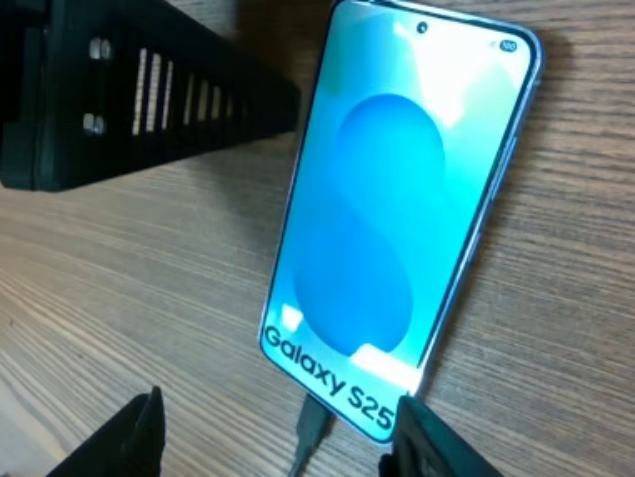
Question: How much farther forward along the tool axis is the phone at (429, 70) than the fingertips? No need to be exact. Write numbers in words.
Answer: nine centimetres

Question: how far is the phone off the gripper centerline, left or right? No need to be exact. Write numbers in words.
Answer: right: four centimetres

Question: Determine the vertical component, in the gripper camera image, of the phone's offset from the gripper's pointing line. No need to be exact. Write numbers in words.
Answer: up: five centimetres

